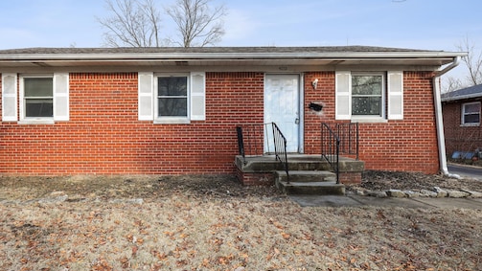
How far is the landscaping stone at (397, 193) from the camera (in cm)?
546.9
